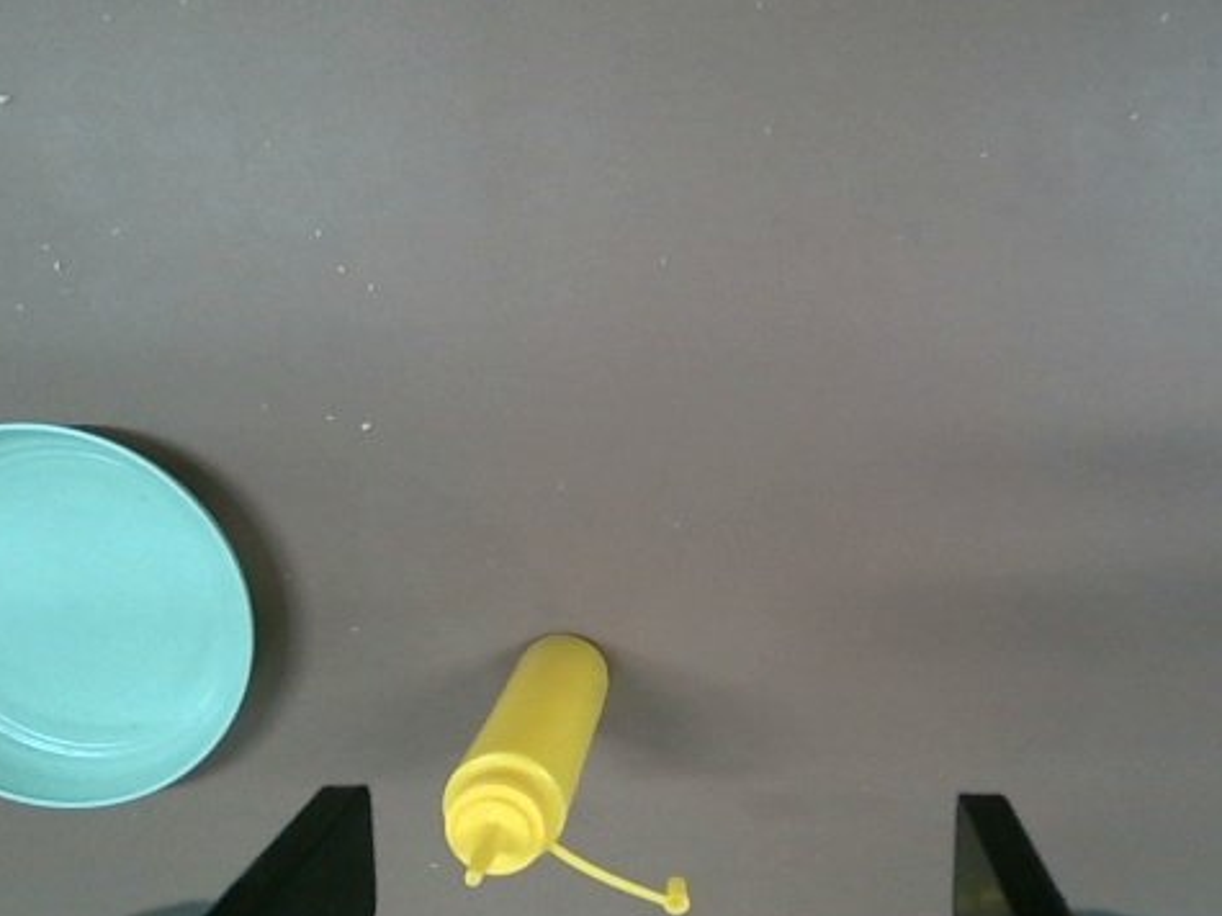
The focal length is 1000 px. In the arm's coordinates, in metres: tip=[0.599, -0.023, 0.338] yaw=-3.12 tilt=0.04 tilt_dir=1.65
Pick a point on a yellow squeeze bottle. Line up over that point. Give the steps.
Yellow squeeze bottle: at (508, 798)
Going straight down, the gripper lands at: (709, 465)
Gap right in the picture ≈ -0.075 m
Gap up in the picture ≈ -0.102 m
Picture right, in the arm's axes = (cos(yaw), sin(yaw)) = (cos(-3.12), sin(-3.12)) = (-1.000, -0.022)
Picture up, in the arm's axes = (-sin(yaw), cos(yaw)) = (0.022, -1.000)
Move = gap right · picture right + gap up · picture up = -0.075 · (-1.000, -0.022) + (-0.102) · (0.022, -1.000) = (0.073, 0.104) m
Goal = tip + move = (0.599, -0.023) + (0.073, 0.104) = (0.672, 0.081) m
Length of the move = √(0.073² + 0.104²) = 0.127 m
Lined up before moving (within 0.02 m)? 0.127 ≥ 0.02, so no
